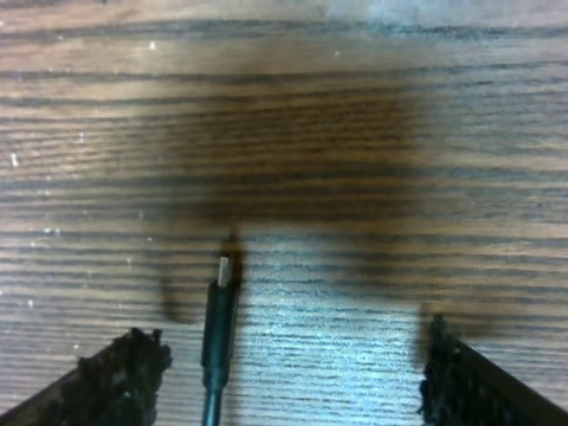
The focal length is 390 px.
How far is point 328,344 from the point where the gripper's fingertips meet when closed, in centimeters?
1.4

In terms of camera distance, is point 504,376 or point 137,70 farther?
point 137,70

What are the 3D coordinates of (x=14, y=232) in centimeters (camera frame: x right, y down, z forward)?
(-7.4, 0.5, 10.8)

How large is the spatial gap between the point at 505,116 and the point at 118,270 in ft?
0.341

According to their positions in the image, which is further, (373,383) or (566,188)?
(373,383)

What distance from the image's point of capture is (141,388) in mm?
84

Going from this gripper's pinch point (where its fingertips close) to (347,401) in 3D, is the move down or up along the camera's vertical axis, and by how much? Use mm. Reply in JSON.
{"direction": "down", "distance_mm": 20}

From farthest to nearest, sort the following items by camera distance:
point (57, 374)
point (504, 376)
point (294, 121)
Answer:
point (57, 374) → point (294, 121) → point (504, 376)

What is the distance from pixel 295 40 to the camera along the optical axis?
8.3 centimetres

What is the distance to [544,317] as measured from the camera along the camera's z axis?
94 millimetres

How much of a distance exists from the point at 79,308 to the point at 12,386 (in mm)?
42

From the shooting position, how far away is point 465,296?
0.313ft

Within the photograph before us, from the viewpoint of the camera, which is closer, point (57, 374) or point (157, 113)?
point (157, 113)

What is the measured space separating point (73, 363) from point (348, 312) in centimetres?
8.6

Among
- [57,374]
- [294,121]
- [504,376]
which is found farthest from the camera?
[57,374]

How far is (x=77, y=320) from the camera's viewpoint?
0.114 metres

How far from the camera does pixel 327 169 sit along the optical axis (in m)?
0.090

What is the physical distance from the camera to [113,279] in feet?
0.355

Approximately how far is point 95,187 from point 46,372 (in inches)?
2.60

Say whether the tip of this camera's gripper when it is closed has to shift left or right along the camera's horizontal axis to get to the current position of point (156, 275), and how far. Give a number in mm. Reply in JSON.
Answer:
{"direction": "left", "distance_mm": 38}

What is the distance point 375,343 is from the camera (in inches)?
4.06

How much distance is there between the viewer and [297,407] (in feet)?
0.372

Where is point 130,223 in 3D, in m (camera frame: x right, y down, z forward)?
(-0.040, 0.003, 0.102)

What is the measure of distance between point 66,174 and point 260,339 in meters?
0.067

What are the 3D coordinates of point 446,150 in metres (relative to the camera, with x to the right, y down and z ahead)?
(0.037, -0.014, 0.085)

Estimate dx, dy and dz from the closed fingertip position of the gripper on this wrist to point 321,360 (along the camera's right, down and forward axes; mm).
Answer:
(7, 7, 12)

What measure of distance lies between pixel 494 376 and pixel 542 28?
6.9 cm
